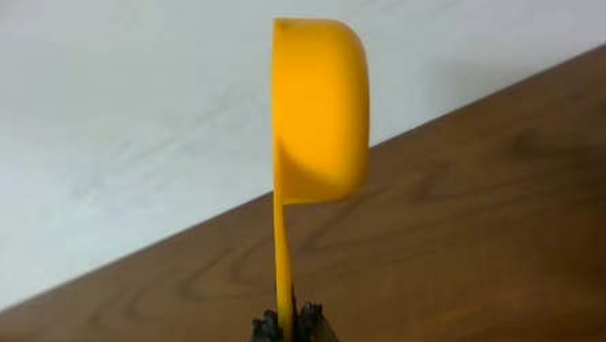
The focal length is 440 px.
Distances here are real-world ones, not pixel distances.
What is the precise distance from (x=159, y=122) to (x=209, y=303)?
221 mm

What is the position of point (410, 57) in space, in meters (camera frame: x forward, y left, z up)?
(0.442, -0.104, 0.110)

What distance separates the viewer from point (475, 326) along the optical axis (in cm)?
33.6

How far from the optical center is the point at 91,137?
0.513 meters

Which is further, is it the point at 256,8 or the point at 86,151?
the point at 86,151

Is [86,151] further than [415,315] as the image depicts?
Yes

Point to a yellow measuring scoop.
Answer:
[316, 110]

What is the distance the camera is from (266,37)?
1.388 feet

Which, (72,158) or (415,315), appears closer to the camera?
(415,315)

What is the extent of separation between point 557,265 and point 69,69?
0.480 m

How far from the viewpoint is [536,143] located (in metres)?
0.409

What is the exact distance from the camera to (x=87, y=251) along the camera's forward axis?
0.689 meters

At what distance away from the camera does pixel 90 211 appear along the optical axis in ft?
2.006

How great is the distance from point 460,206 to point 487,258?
0.060 m

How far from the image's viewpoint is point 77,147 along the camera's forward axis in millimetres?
524

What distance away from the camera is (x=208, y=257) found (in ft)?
1.881

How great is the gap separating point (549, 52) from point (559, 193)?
6.00 inches

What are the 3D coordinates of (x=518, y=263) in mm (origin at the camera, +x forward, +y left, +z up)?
(349, -169, -73)
